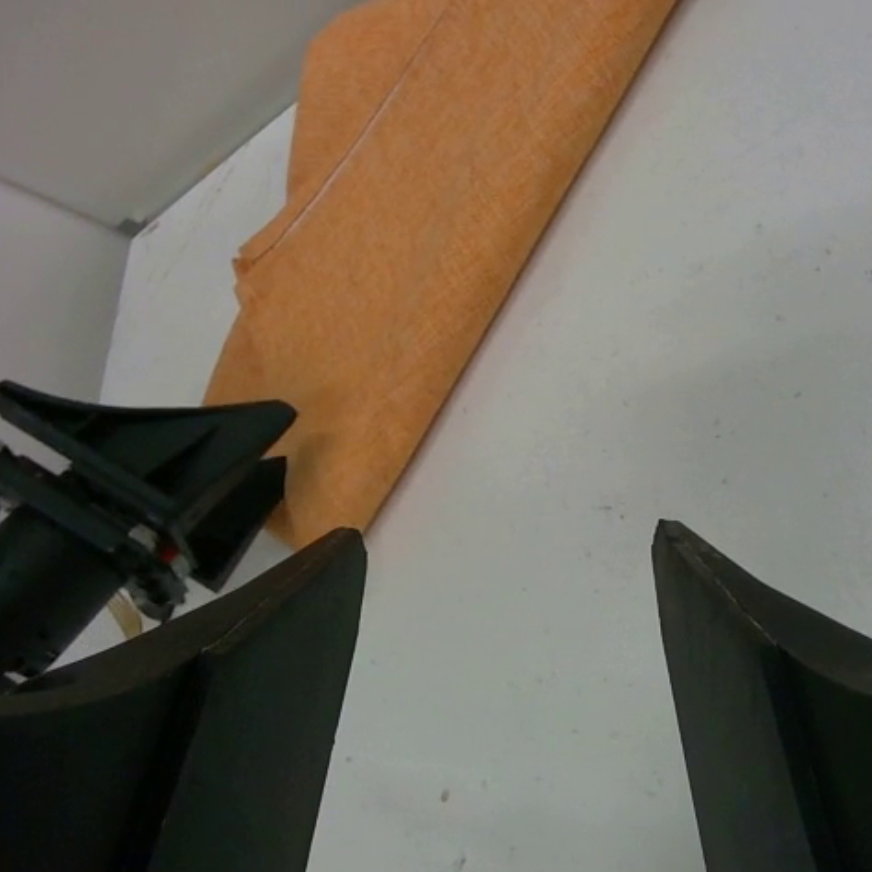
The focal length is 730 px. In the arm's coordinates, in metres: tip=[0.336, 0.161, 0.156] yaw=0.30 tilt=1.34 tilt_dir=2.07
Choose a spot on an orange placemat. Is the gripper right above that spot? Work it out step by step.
Orange placemat: pixel (453, 114)
Spot straight below the gripper: (774, 615)
Error right in the image ≈ -0.132 m
Error up in the image ≈ 0.289 m
Image right, in the arm's axes = (cos(yaw), sin(yaw)) = (cos(0.30), sin(0.30)) = (0.955, 0.296)
Image up, in the arm's axes = (-sin(yaw), cos(yaw)) = (-0.296, 0.955)
Move = error right × image right + error up × image up = -0.132 × (0.955, 0.296) + 0.289 × (-0.296, 0.955) = (-0.212, 0.237) m
Target = tip + move = (0.336, 0.161) + (-0.212, 0.237) = (0.124, 0.398) m
Length of the move = √((-0.212)² + 0.237²) = 0.318 m
Lined up (within 0.02 m)? 0.318 ≥ 0.02, so no
